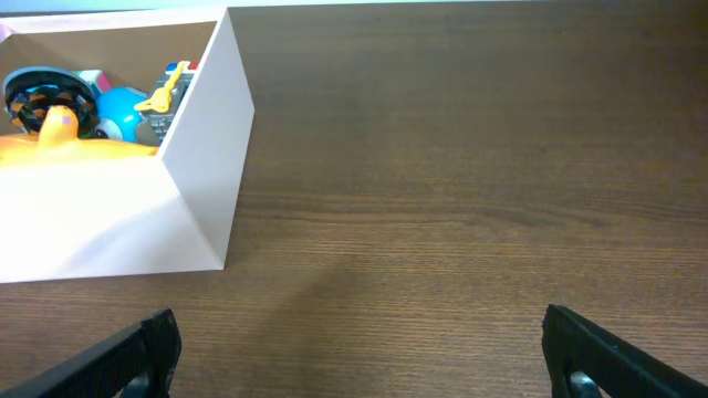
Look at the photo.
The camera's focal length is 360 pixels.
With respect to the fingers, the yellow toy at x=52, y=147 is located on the left.
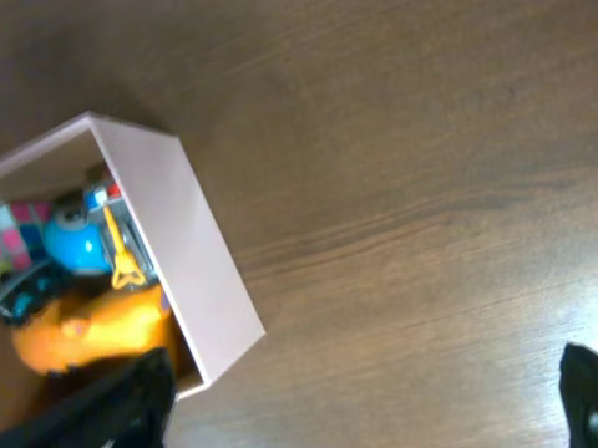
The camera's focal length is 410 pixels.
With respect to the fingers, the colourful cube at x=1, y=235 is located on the left.
